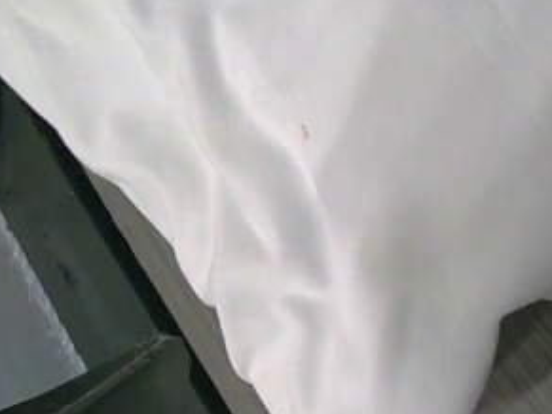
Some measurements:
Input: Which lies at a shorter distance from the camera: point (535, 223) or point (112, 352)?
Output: point (535, 223)
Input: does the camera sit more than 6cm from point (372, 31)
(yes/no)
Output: Yes
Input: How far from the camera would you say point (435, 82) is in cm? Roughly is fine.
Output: 13
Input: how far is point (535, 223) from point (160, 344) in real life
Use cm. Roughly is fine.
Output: 7
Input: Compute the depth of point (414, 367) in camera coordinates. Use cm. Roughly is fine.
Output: 15
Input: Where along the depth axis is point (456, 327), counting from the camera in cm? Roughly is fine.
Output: 14
